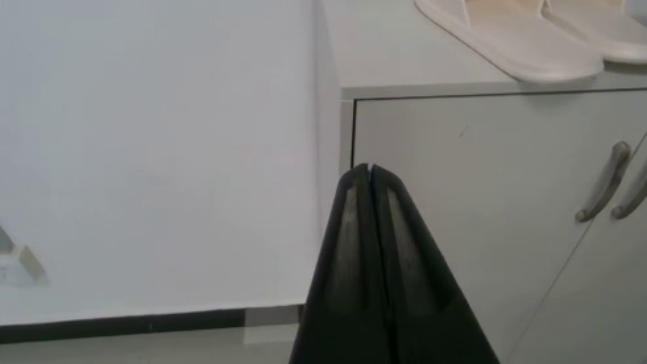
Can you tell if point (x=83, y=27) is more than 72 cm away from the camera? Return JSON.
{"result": false}
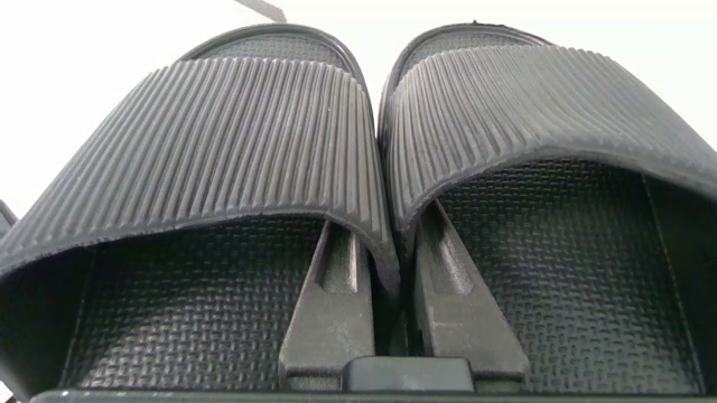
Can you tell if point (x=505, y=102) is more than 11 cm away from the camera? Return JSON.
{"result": false}
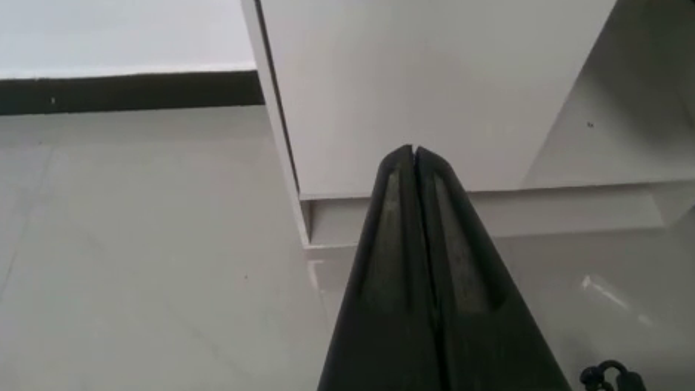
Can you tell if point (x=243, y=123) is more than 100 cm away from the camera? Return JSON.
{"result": false}
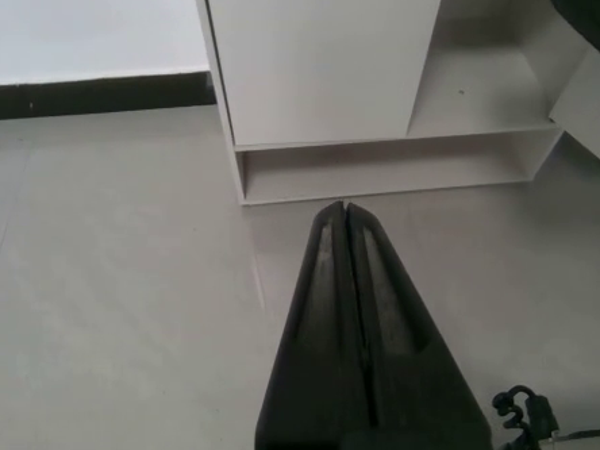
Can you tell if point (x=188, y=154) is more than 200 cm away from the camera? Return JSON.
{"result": false}
